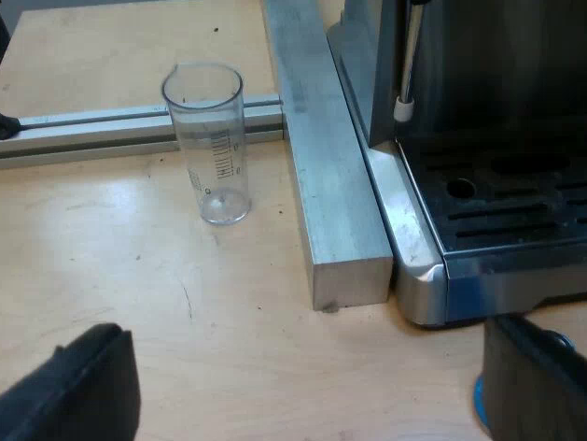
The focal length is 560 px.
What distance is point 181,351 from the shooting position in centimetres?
36.5

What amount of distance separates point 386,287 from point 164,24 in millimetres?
430

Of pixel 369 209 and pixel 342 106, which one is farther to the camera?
pixel 342 106

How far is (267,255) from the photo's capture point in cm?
41.6

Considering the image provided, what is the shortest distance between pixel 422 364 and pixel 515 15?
0.732ft

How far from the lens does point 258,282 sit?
1.310 feet

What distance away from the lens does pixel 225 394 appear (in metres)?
0.34

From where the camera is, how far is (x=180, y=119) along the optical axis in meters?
0.36

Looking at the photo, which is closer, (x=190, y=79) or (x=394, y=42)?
(x=394, y=42)

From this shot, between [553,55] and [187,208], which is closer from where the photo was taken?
[553,55]

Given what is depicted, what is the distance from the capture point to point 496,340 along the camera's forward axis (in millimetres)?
111

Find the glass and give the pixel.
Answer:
[216,146]

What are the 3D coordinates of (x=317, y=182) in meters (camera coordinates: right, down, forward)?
(0.017, -0.026, 0.396)

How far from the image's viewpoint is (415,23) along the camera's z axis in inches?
13.48

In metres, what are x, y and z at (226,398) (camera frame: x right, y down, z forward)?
(-0.041, 0.108, 0.342)

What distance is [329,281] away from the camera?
36.0 cm

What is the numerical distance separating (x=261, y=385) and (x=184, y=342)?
0.197ft

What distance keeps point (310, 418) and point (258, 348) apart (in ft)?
0.19
